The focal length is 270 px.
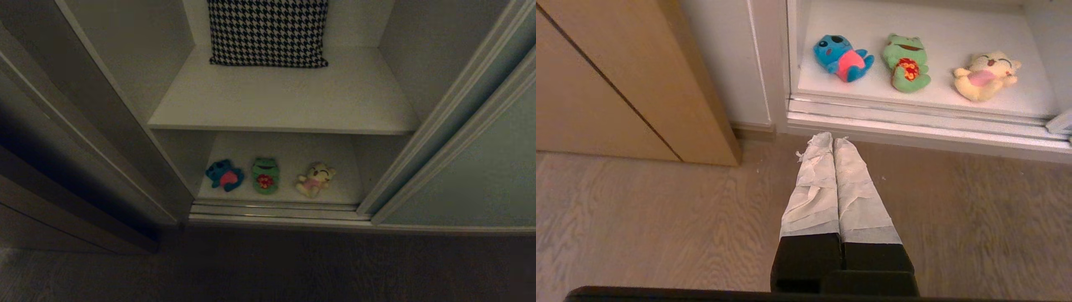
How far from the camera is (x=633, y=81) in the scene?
452mm

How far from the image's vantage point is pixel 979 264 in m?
0.698

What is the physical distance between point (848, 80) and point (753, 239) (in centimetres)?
51.5

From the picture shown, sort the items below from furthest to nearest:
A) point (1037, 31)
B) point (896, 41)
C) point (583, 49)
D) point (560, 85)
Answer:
point (1037, 31) → point (896, 41) → point (560, 85) → point (583, 49)

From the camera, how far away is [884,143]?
2.772ft

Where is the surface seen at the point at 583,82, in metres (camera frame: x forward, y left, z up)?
(0.464, 0.378, 0.125)

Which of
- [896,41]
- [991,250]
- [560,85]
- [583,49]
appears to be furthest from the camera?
[896,41]

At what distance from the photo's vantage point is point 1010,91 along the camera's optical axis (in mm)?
839

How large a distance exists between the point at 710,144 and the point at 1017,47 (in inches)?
42.10

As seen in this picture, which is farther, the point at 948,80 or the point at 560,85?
the point at 948,80

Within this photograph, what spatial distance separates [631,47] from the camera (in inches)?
15.09

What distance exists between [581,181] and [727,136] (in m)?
0.485

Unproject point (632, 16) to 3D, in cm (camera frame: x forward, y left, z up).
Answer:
(33.6, 21.3, 17.2)

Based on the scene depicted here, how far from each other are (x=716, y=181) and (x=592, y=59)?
440 mm

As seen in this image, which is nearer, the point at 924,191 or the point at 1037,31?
the point at 924,191

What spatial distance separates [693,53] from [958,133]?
2.378 feet

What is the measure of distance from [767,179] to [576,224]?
0.521m

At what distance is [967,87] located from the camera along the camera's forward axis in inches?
30.87

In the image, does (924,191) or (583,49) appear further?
(924,191)

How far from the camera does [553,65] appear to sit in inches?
16.91

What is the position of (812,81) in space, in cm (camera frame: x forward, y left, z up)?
(83.7, -2.8, 22.5)

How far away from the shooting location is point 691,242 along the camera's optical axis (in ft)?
2.322

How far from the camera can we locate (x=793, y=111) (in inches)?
31.83
